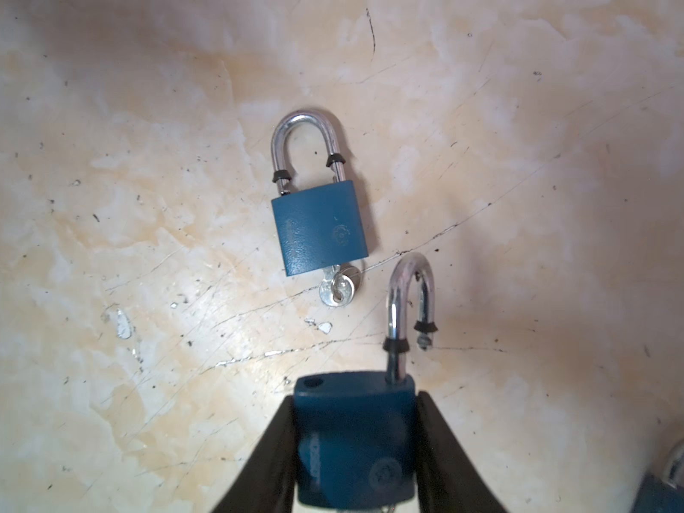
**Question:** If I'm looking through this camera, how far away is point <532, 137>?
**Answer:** Roughly 14.9 centimeters.

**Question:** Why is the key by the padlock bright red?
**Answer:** It isn't red; it's silver.

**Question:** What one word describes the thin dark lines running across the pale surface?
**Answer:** Scratches

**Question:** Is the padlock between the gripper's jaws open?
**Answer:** Yes, its shackle is open.

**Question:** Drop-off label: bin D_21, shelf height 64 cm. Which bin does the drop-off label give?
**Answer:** The label gives bin D_21.

